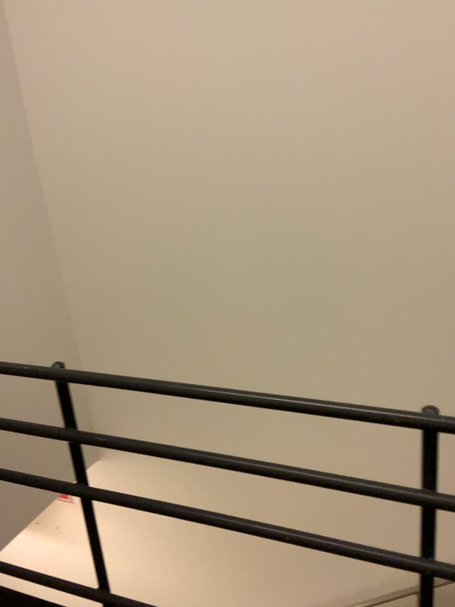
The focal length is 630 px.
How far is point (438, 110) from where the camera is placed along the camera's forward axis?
215 cm

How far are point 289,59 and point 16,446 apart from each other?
2017 mm

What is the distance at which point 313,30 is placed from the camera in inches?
88.2

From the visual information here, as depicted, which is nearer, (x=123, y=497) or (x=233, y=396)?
(x=233, y=396)

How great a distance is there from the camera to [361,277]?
249 cm

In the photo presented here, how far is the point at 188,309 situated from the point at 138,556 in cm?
176

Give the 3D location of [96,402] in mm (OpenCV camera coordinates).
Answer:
(-598, 451, 2878)

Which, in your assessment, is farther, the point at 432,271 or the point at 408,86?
the point at 432,271

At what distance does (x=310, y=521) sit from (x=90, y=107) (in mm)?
2130

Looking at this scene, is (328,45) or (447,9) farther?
(328,45)

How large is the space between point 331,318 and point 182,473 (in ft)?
4.10

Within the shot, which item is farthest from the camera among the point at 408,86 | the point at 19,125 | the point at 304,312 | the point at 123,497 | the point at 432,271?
the point at 19,125

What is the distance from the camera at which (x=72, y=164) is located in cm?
289

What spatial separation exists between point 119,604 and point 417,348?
144 cm

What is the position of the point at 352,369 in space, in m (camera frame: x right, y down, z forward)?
(0.53, 0.28, 2.65)

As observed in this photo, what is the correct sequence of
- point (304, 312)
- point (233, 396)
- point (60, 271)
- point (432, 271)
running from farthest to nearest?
point (60, 271)
point (304, 312)
point (432, 271)
point (233, 396)

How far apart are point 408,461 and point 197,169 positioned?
1548 mm

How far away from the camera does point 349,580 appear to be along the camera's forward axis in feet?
10.1

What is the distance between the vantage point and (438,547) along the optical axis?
2717 mm

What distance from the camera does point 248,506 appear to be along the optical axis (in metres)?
3.13

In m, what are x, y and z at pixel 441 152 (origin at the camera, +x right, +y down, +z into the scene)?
(0.75, -0.53, 2.19)

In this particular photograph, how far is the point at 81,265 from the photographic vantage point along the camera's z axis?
3079mm

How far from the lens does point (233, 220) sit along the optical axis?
104 inches
